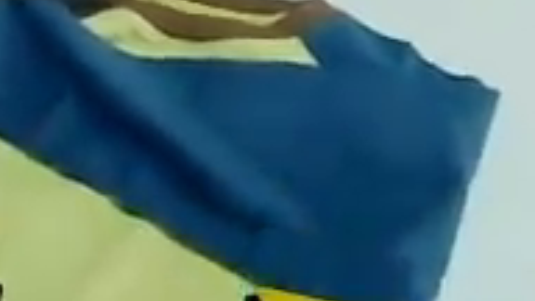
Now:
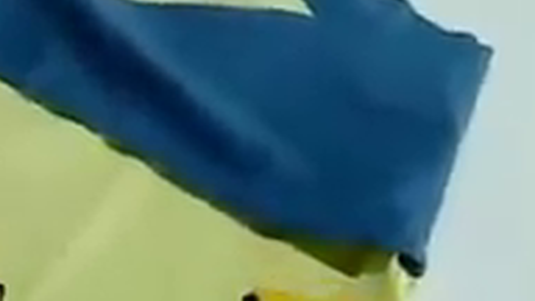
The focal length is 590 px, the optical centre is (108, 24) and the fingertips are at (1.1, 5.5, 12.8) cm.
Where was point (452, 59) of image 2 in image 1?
[458, 105]
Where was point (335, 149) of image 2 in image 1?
[343, 204]
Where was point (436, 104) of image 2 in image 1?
[443, 152]
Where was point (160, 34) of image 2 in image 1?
[164, 90]
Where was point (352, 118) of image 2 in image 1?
[359, 171]
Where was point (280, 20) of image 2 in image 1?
[284, 72]
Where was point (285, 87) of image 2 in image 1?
[291, 142]
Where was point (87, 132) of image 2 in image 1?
[95, 194]
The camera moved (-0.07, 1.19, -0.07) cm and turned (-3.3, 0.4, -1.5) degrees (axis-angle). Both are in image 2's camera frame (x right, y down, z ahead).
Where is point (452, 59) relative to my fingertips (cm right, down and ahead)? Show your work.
Same point in image 1: (458, 105)
Lens distortion: too large to triangulate
Depth by eye: about 25.5 cm
Right of the camera: about 16.9 cm
Down from the camera: about 1.7 cm
From the fingertips = (right, down, depth) - fingertips = (16.9, 1.7, 25.5) - (1.1, 5.5, 12.8) = (15.8, -3.8, 12.7) cm
Would closing now pinch that exact spot? no
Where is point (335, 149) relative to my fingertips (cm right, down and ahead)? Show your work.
Same point in image 1: (343, 204)
Lens distortion: too large to triangulate
Depth by eye: about 22.5 cm
Right of the camera: about 9.3 cm
Down from the camera: about 5.1 cm
From the fingertips = (right, down, depth) - fingertips = (9.3, 5.1, 22.5) - (1.1, 5.5, 12.8) = (8.2, -0.4, 9.7) cm
Would closing now pinch that exact spot? no
